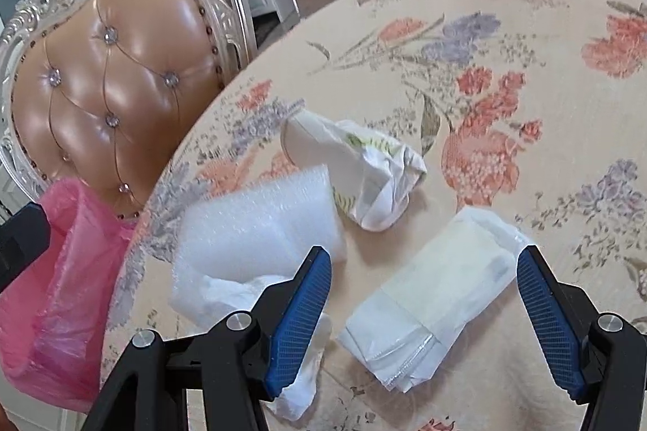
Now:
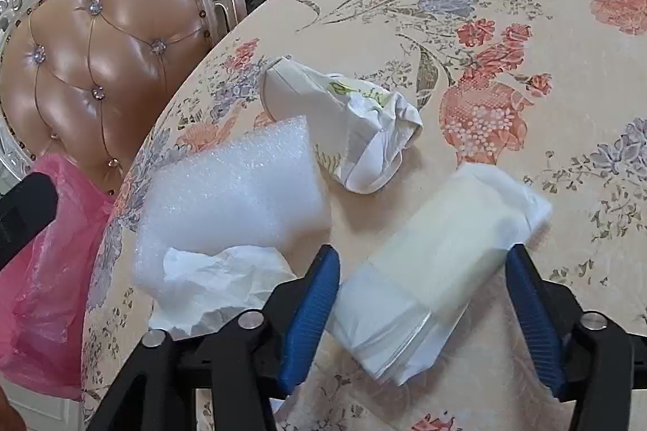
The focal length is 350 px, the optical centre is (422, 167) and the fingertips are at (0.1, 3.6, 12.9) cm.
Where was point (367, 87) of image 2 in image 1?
[378, 138]
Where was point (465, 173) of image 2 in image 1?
[464, 215]
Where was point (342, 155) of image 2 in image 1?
[357, 197]
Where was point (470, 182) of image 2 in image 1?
[468, 223]
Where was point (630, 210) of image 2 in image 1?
[609, 243]
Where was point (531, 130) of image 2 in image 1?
[522, 173]
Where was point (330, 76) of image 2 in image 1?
[343, 124]
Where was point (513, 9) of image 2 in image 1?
[509, 56]
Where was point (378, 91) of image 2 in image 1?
[388, 142]
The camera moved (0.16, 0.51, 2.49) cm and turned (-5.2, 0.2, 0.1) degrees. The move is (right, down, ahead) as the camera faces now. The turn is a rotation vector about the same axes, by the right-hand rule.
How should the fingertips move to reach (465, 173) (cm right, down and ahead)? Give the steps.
Match in image 1: (464, 215)
Lens distortion: small
With the camera's turn undone = (464, 215) rotated by (5.2, -0.2, -0.1) degrees = (462, 183)
Shift in y = 183 - 173 = 10 px
Pixels from centre = 183 - 167 = 16 px
Depth = (focal length * move down - pixels from centre * move ahead) / shift = (350 * 0.51 - 16 * 2.49) / 10 = (178.5 - 39.84) / 10 = 138.66 / 10 = 13.9 cm
Right of the camera = (x - centre x) * depth / focal length = (465 - 422) * 13.9 / 350 = 1.7 cm
Down from the camera = (y - centre y) * depth / focal length = (173 - 167) * 13.9 / 350 = 0.2 cm
Offset = (right, down, depth) - fingertips = (1.7, 0.2, 13.9) - (0.1, 3.6, 12.9) = (1.6, -3.4, 1.0) cm
Is that point where the fingertips would close? no
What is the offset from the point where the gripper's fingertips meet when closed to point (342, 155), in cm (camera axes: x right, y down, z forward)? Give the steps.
Match in image 1: (357, 197)
Lens distortion: small
With the camera's turn undone = (357, 197) rotated by (5.2, -0.2, -0.1) degrees = (356, 165)
Shift in x = 356 - 342 = 14 px
Pixels from centre = 356 - 422 = -66 px
Depth = (focal length * move right - pixels from centre * move ahead) / shift = (350 * 0.16 - (-66) * 2.49) / 14 = (56 - (-164.34)) / 14 = 220.34 / 14 = 15.7 cm
Right of the camera = (x - centre x) * depth / focal length = (342 - 422) * 15.7 / 350 = -3.6 cm
Down from the camera = (y - centre y) * depth / focal length = (155 - 167) * 15.7 / 350 = -0.5 cm
Offset = (right, down, depth) - fingertips = (-3.6, -0.5, 15.7) - (0.1, 3.6, 12.9) = (-3.7, -4.1, 2.8) cm
Is that point where the fingertips would close? no
